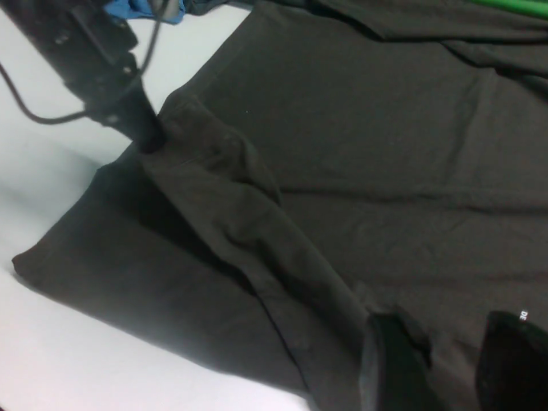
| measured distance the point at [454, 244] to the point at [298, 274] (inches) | 5.4 |
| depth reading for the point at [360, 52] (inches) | 24.7 |
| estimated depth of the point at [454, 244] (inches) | 18.1 |
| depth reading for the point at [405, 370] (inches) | 3.6 |
